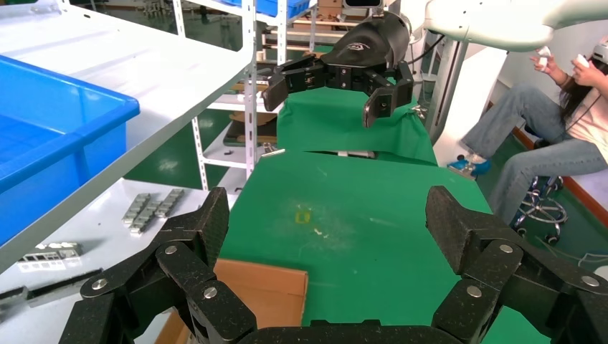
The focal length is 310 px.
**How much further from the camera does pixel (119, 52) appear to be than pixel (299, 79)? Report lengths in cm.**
roughly 25.5 cm

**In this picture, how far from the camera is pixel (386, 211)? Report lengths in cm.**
roughly 72.7 cm

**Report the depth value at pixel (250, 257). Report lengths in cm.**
roughly 59.7 cm

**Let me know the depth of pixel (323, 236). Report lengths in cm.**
roughly 65.3 cm

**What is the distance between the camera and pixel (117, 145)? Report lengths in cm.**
roughly 33.6 cm

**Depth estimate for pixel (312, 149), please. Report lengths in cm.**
roughly 145.3 cm

